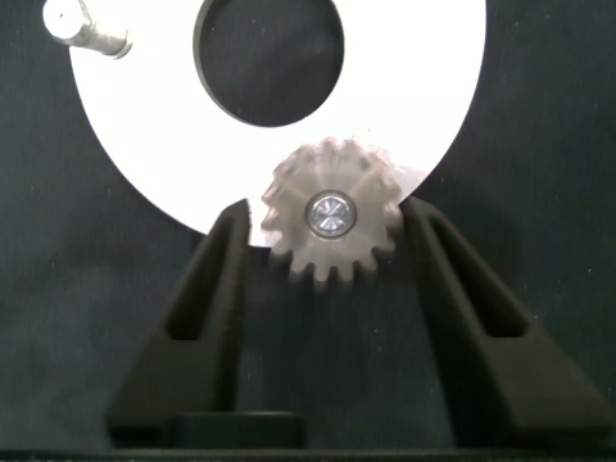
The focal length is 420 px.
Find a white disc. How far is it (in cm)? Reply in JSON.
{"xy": [198, 159], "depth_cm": 14.9}
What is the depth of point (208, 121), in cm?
14.5
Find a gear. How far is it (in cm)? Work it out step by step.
Position in the image: (331, 194)
Opposite edges: (268, 211), (399, 211)
Size in pixels = 399 − 268 = 131 px
Physical size ≈ 3.5 cm
Distance = focal length × physical size ÷ size in pixels = 420 × 3.5 ÷ 131 = 11.2 cm
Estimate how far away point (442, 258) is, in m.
0.097
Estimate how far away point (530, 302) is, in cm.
15.8
